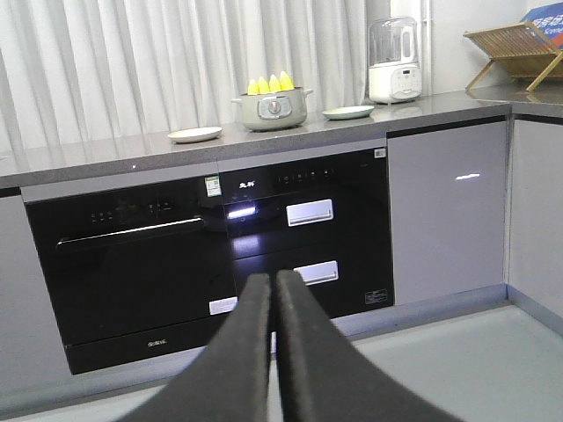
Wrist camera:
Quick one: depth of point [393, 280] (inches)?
I'd estimate 65.6 inches.
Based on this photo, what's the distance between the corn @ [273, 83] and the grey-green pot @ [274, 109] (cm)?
Just about 22.1 centimetres.
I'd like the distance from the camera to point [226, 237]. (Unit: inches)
I'd estimate 58.6 inches.
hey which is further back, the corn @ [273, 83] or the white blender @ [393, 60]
Farther: the white blender
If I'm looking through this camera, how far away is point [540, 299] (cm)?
Looks like 160.3 centimetres.
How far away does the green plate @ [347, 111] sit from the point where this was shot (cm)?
The green plate @ [347, 111] sits about 173.1 centimetres away.
